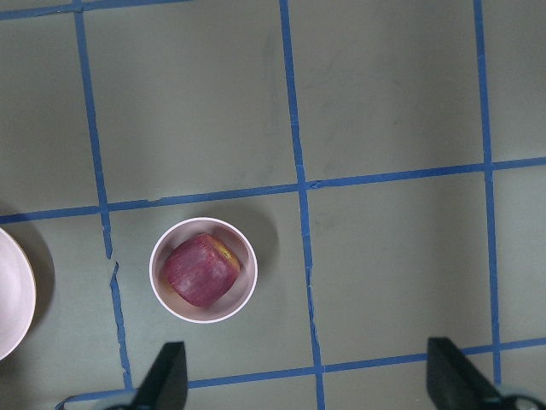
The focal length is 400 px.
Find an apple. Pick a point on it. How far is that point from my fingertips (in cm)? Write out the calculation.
Where the fingertips would meet: pixel (304, 349), depth ≈ 16.0 cm
Apple: pixel (201, 268), depth ≈ 46.0 cm
Forward = object depth - fingertip depth = 46.0 - 16.0 = 30.0 cm
Right of the fingertips ≈ -9.6 cm
Down from the fingertips ≈ 1.4 cm
Distance = sqrt(forward^2 + right^2 + down^2) = sqrt(30.0^2 + (-9.6)^2 + 1.4^2) = 31.5 cm
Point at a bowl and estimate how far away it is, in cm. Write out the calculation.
Location: (232, 302)
Edges: (149, 270), (257, 270)
Size in the image = 257 - 149 = 108 px
Real size ≈ 12.5 cm
Distance = focal length * real size / size in the image = 400 * 12.5 / 108 = 46.3 cm
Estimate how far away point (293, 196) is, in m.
0.495
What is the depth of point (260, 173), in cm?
49.1
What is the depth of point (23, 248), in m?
0.486
